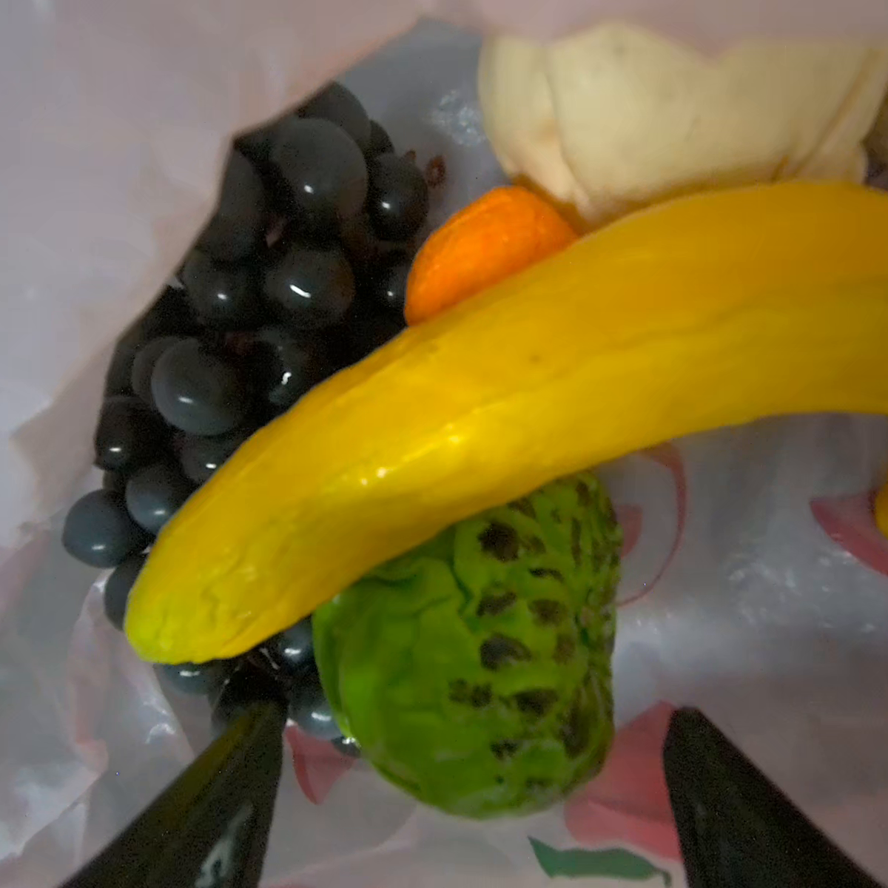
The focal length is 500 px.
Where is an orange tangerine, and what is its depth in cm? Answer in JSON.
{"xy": [478, 238], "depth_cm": 9.3}
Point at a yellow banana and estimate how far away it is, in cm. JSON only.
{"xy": [601, 385], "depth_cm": 6.4}
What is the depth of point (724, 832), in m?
0.08
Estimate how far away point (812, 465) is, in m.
0.13
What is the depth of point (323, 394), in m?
0.07
